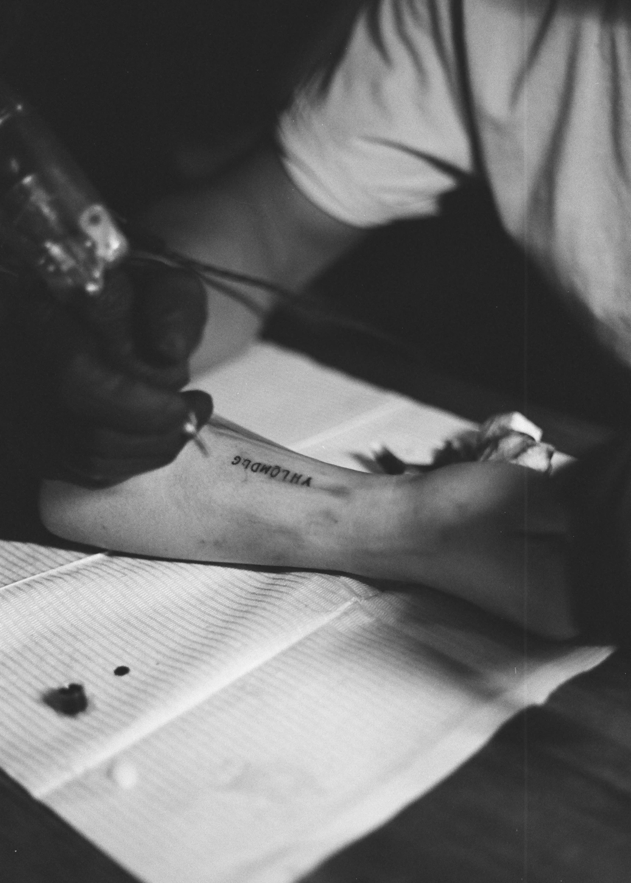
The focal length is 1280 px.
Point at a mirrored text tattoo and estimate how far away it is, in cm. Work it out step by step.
Pixel: (272, 471)
Edges: (232, 460), (310, 482)
Size in the image = sqrt((310 - 232)**2 + (482 - 460)**2) = 81 px
Real size ~ 4.8 cm
Distance = focal length * real size / size in the image = 1280 * 4.8 / 81 = 75.9 cm
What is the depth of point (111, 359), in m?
0.689
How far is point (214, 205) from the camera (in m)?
0.961
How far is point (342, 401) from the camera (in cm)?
91.4
